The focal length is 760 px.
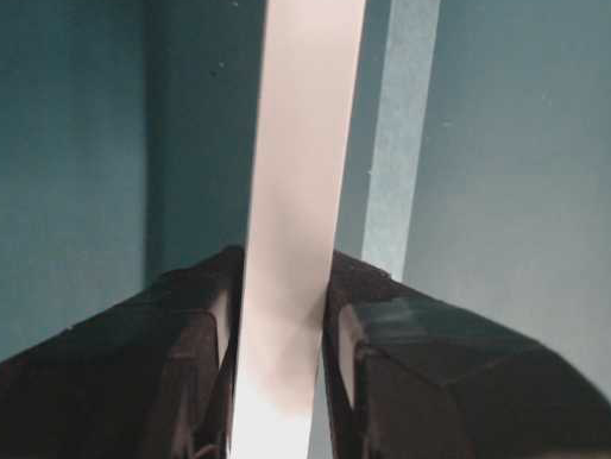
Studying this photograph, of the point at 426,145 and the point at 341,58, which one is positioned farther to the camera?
the point at 426,145

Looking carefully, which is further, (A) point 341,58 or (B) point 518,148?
(B) point 518,148

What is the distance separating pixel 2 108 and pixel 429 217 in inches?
4.58

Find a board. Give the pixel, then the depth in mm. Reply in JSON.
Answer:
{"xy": [312, 124], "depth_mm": 126}

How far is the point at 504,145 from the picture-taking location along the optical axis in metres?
0.201

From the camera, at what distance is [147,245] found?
8.13 inches

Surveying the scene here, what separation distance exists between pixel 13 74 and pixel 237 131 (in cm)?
5.9

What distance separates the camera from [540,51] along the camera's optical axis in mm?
193

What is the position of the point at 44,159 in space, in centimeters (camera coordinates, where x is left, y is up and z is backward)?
(6.9, 1.8, -19.8)

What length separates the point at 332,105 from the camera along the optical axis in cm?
12.5

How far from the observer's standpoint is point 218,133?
19.7 cm

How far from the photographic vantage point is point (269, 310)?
13.6 centimetres

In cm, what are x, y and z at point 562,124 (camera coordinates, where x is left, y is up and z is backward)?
(-6.7, 2.7, -19.9)

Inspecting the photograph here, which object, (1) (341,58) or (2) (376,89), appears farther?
(2) (376,89)

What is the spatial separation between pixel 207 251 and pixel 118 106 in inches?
1.78

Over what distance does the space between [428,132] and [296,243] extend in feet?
0.265

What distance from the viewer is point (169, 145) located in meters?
0.198

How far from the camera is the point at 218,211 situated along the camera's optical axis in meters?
0.204
